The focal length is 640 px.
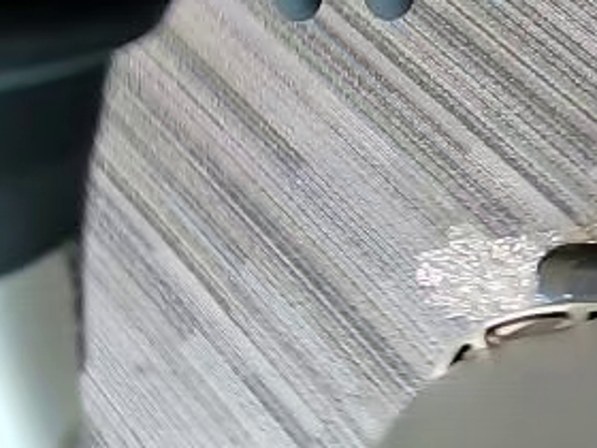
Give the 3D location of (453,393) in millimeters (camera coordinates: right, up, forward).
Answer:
(39, -42, 163)

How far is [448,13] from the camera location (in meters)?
0.586

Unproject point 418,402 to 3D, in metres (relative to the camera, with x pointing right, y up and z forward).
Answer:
(0.031, -0.046, 0.169)

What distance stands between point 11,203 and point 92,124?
0.056 ft

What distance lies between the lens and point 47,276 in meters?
0.117

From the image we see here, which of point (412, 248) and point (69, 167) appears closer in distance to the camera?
point (69, 167)

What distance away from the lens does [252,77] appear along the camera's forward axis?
0.668 m

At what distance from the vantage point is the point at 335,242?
0.644m

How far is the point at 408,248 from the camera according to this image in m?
0.617

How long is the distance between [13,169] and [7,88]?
2.5 centimetres

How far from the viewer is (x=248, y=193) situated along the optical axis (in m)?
0.677

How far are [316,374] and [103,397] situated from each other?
0.260 meters

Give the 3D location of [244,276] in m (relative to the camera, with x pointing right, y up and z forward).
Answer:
(-0.055, -0.053, 0.684)

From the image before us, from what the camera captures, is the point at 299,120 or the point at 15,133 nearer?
the point at 15,133

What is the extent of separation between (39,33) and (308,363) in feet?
2.030

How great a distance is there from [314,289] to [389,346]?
9.3 centimetres

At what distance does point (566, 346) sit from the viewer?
171mm

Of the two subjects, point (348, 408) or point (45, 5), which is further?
point (348, 408)

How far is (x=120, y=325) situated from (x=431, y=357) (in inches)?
13.76

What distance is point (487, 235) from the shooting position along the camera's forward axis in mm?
589

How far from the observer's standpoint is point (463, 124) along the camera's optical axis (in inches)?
23.19

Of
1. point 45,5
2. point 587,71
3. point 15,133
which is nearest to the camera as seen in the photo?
point 45,5

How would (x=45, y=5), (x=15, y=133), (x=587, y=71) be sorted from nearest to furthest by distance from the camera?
(x=45, y=5)
(x=15, y=133)
(x=587, y=71)
